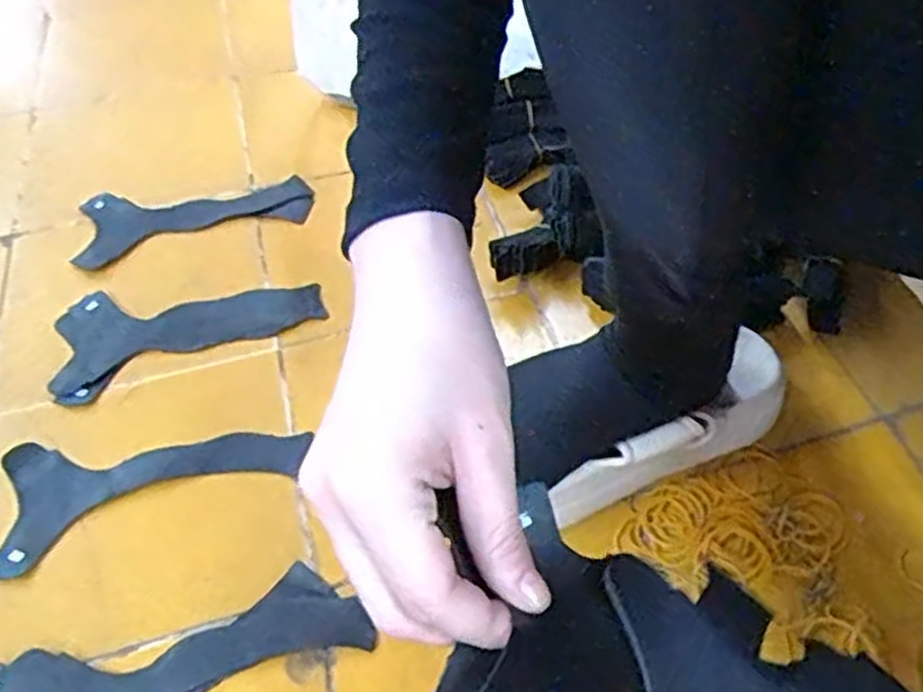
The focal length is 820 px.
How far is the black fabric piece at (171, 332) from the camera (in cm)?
63.8
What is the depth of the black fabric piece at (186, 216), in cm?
71.7
